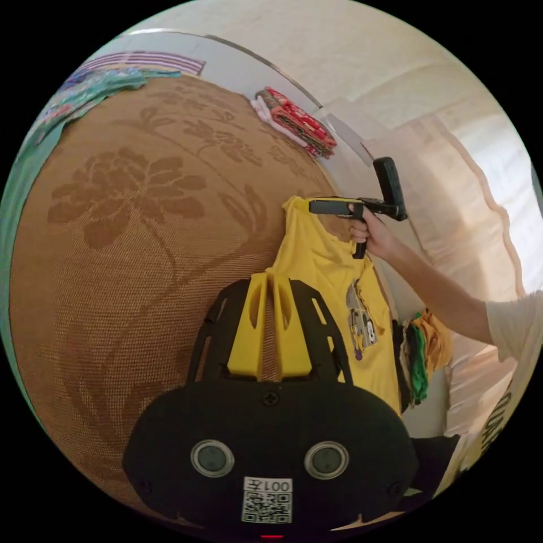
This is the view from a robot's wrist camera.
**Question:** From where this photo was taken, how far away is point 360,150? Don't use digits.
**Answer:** Seven hundred forty-two millimetres

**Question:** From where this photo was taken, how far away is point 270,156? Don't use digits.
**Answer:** Three hundred ninety-four millimetres

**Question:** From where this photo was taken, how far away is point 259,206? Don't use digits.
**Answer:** Two hundred sixty-two millimetres

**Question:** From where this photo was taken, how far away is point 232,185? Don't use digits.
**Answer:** Two hundred thirty-nine millimetres

